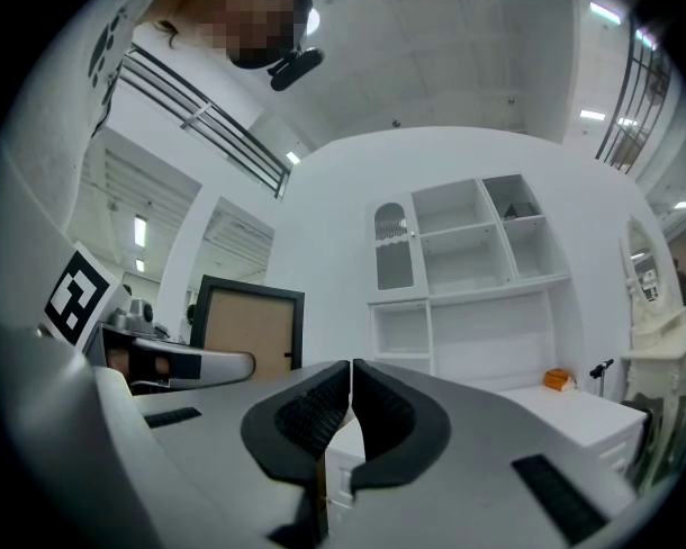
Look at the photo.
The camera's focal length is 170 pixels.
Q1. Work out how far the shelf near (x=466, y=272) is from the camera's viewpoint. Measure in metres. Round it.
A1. It's about 0.89 metres away.

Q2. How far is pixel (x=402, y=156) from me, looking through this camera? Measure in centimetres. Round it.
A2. Somewhere near 137 centimetres.

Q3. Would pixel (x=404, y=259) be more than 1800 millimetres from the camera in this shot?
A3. no

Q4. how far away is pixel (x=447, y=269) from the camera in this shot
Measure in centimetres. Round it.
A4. 96 centimetres or so.

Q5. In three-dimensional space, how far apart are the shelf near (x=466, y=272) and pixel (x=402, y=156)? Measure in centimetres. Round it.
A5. ~122 centimetres

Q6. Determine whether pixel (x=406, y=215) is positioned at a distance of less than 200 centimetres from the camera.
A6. yes

